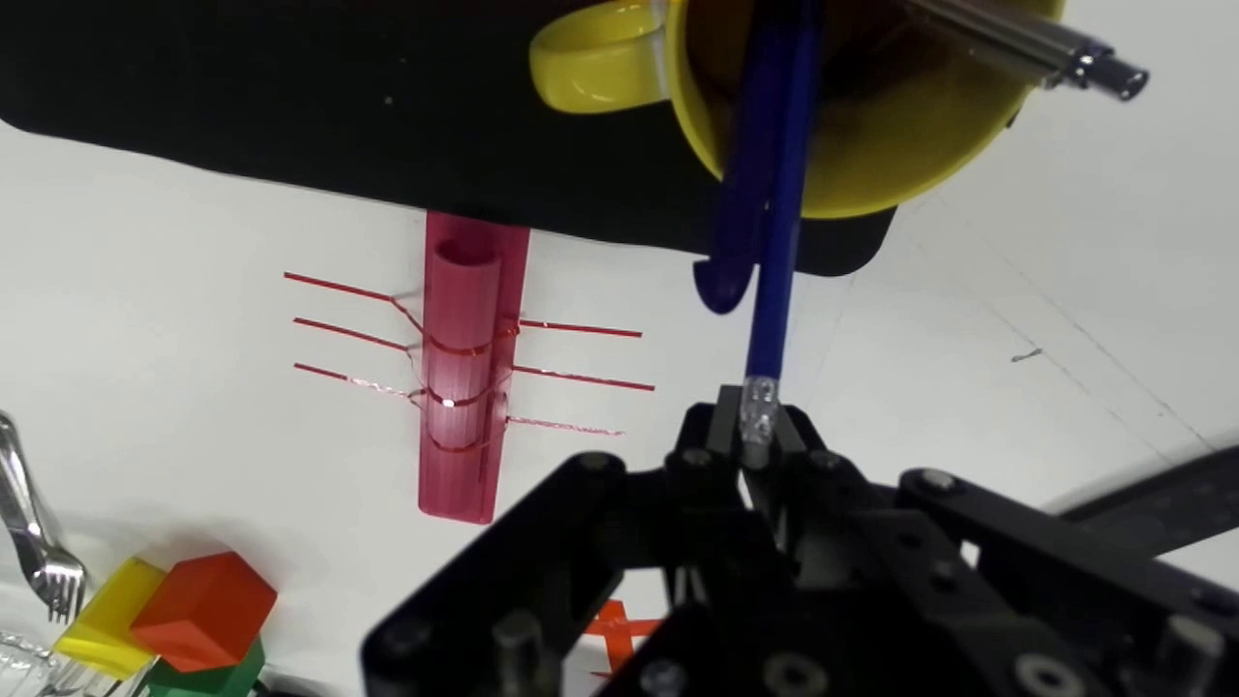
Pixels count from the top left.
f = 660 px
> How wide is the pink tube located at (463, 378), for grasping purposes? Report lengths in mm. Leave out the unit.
43
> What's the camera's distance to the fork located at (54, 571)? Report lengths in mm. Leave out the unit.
448
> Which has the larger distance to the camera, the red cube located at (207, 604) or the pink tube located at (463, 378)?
red cube
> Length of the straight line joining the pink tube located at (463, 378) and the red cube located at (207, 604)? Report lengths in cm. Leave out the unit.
25.1
